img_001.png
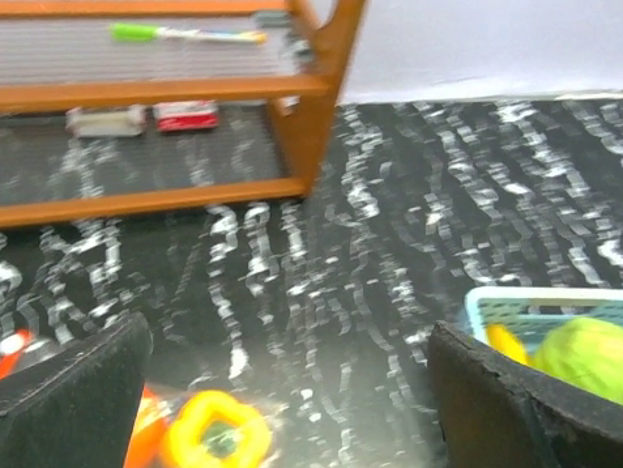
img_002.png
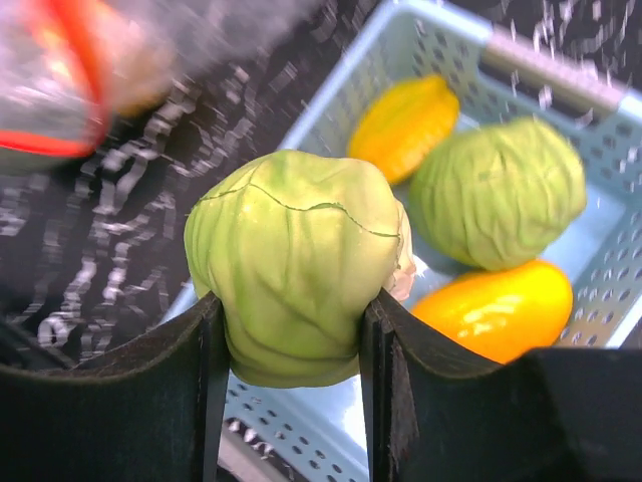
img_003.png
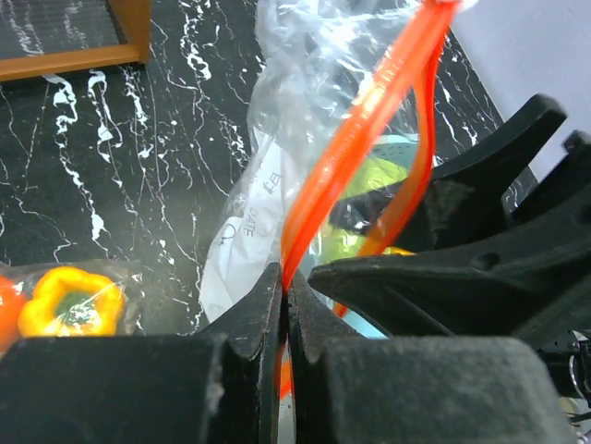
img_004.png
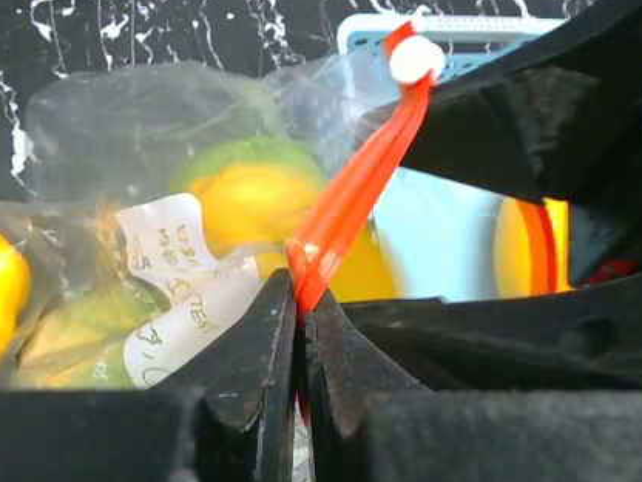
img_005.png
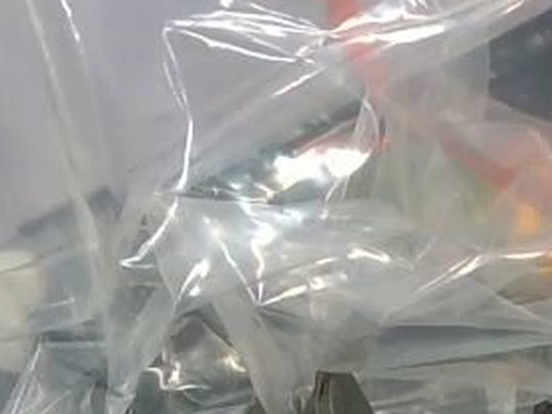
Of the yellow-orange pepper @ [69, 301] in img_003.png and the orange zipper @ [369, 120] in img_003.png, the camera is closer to the orange zipper.
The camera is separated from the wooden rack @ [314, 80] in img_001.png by 47.3 centimeters.
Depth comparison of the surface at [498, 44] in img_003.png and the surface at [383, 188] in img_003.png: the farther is the surface at [498, 44] in img_003.png.
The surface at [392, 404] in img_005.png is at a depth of 10.7 centimeters.
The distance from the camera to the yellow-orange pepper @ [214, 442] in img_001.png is 33.9 centimeters.
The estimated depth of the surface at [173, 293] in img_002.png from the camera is 34.4 centimeters.
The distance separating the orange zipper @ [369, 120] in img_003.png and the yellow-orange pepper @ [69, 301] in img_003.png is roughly 27.9 centimeters.
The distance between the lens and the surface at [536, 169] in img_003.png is 68.3 centimeters.
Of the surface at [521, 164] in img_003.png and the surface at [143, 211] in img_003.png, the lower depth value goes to the surface at [521, 164] in img_003.png.
